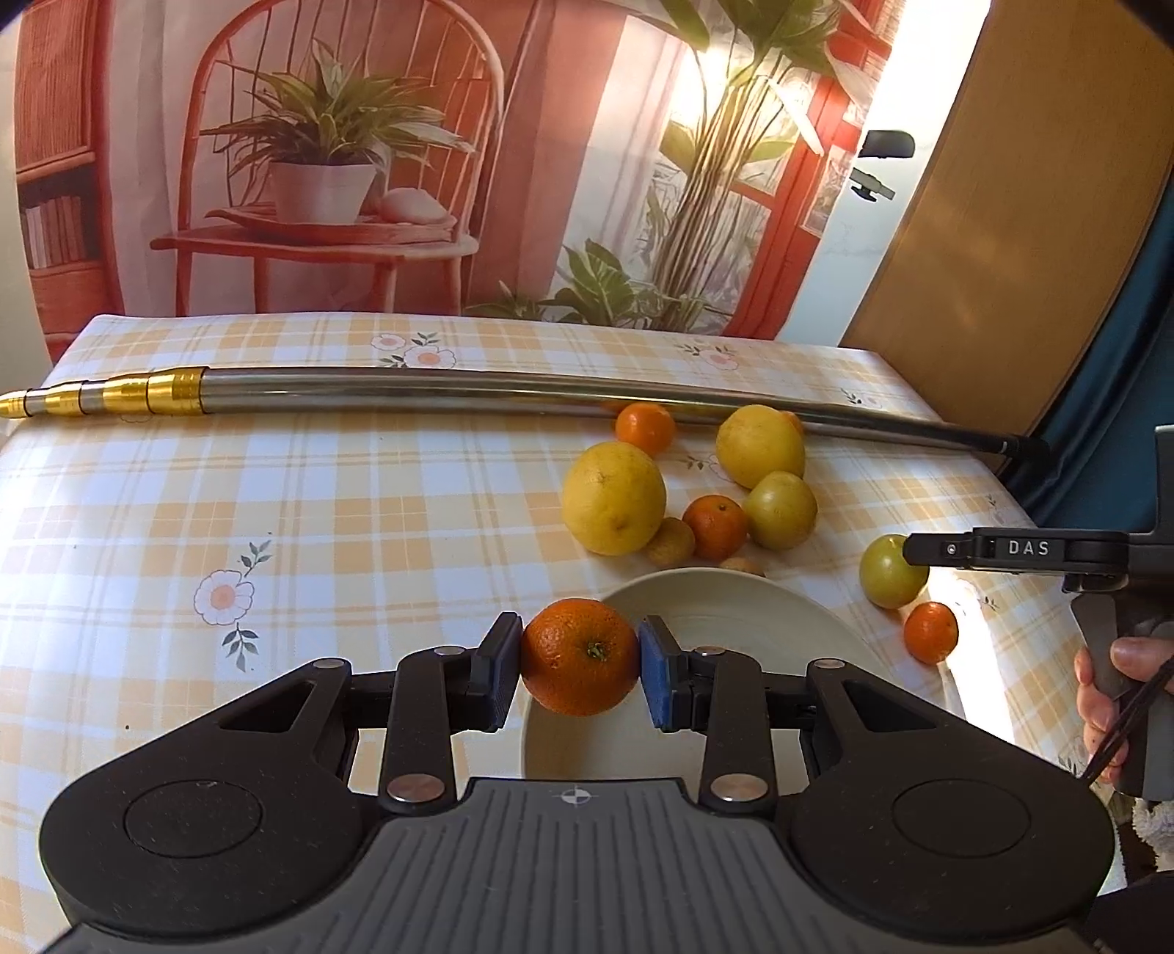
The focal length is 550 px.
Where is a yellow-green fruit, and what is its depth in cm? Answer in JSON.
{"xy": [613, 492], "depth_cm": 25.9}
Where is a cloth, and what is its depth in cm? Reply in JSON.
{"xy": [181, 561], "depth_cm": 21.9}
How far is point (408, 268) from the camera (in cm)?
66.8
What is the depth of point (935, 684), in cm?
27.6
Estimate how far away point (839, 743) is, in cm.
6.7
